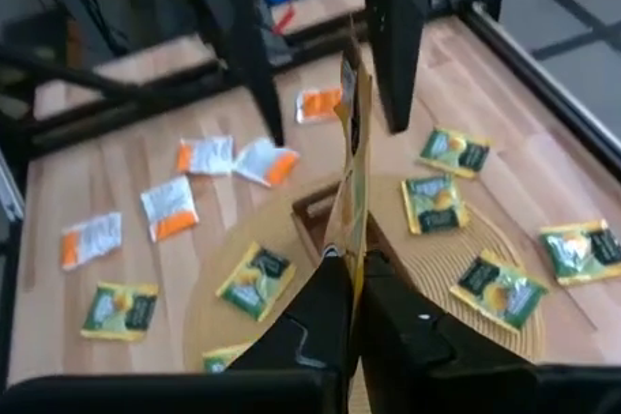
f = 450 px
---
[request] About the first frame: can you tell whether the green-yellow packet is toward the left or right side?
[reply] right
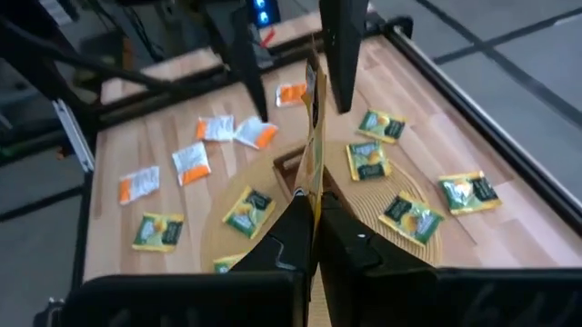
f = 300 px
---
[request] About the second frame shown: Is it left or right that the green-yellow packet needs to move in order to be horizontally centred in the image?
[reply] left
